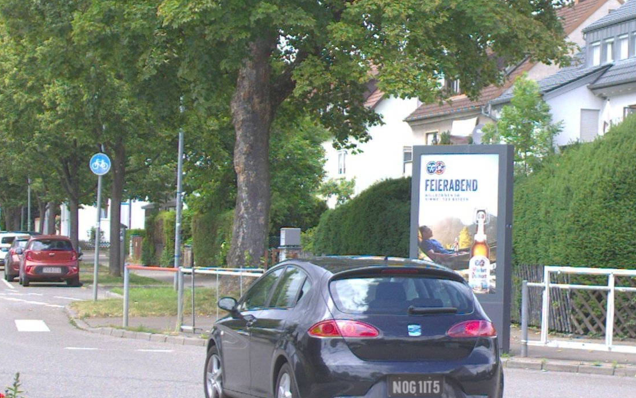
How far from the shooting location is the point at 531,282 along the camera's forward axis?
29491 mm

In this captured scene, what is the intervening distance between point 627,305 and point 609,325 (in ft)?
13.0

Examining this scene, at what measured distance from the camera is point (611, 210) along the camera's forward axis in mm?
26570

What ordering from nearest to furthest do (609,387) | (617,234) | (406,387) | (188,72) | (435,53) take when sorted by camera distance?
(406,387)
(609,387)
(617,234)
(435,53)
(188,72)

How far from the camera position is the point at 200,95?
4034 centimetres

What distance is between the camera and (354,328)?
14651mm

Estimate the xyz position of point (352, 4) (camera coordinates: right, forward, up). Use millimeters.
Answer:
(575, 32935, 3220)

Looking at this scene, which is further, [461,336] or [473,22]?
[473,22]

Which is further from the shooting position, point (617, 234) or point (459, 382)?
point (617, 234)

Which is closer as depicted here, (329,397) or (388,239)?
(329,397)

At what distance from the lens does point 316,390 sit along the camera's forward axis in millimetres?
14969

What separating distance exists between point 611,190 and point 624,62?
4321 centimetres

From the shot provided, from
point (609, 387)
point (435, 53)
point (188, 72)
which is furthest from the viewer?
point (188, 72)

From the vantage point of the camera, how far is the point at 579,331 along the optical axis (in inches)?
1068

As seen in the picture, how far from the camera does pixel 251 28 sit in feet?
105

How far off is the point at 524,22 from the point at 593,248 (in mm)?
8517

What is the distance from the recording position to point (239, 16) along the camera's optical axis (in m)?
32.4

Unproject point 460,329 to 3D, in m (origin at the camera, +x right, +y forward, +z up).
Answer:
(1.06, 14.64, -0.97)

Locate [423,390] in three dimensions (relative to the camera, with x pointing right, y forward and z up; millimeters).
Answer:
(778, 14542, -1408)

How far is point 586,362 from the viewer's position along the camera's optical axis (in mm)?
23802

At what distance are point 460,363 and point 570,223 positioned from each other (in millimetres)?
13160

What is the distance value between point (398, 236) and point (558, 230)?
37.1 feet

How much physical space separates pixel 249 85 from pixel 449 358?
26.6 meters
